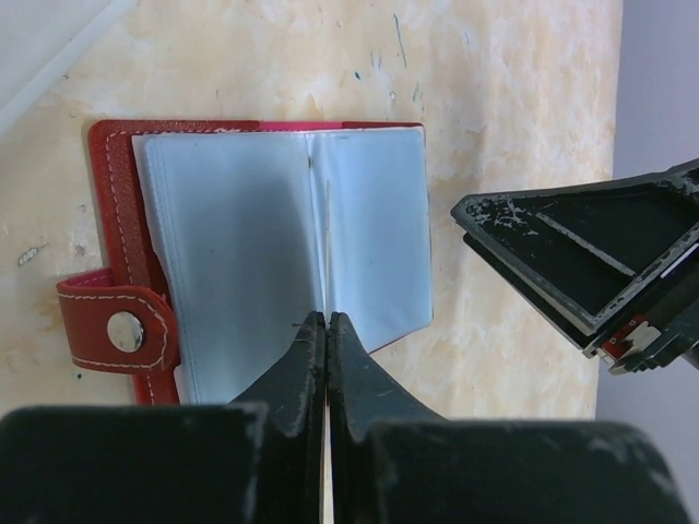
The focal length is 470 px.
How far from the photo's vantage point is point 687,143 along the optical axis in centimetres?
51.9

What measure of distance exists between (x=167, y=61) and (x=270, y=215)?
0.194 feet

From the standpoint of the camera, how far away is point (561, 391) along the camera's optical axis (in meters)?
0.425

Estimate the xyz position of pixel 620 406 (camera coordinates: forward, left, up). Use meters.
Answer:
(0.565, -0.318, -0.170)

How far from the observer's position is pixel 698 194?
173 millimetres

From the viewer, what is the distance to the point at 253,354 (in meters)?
0.164

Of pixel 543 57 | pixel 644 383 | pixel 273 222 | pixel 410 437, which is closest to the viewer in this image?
pixel 410 437

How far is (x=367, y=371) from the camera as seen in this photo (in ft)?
0.314

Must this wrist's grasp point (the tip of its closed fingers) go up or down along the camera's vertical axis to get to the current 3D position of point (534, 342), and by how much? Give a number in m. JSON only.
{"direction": "down", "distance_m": 0.044}

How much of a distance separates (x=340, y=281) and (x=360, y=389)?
0.112m

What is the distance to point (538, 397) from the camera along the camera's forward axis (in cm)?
38.9

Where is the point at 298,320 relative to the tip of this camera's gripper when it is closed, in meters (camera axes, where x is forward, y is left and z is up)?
(0.030, 0.013, -0.003)

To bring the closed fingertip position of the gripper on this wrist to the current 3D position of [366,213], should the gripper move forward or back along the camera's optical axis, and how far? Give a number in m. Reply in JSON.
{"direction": "forward", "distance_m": 0.056}

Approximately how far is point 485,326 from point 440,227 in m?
0.085

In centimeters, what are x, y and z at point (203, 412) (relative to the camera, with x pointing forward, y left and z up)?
(3.3, 1.0, -1.1)

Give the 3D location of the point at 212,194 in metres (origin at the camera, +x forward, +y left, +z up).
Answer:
(0.148, 0.044, 0.021)

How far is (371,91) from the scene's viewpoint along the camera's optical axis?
0.712 feet

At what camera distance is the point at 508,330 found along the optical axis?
338 mm

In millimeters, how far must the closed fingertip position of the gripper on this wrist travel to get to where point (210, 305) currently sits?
38

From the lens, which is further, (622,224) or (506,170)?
(506,170)

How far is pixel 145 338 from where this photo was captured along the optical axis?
0.106 meters

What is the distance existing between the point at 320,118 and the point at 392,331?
102 millimetres

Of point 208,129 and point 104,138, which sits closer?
point 104,138

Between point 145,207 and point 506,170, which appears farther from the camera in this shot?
point 506,170

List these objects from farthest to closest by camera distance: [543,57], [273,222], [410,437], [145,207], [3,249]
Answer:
[543,57] > [273,222] > [145,207] > [3,249] > [410,437]

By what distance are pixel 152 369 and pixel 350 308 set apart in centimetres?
10.5

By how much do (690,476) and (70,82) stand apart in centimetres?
66.1
